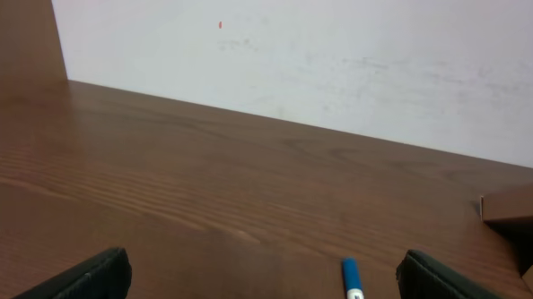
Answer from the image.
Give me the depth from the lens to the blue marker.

~26.4 cm

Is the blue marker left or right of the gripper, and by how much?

8.5 cm right

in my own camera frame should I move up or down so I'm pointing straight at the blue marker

Down

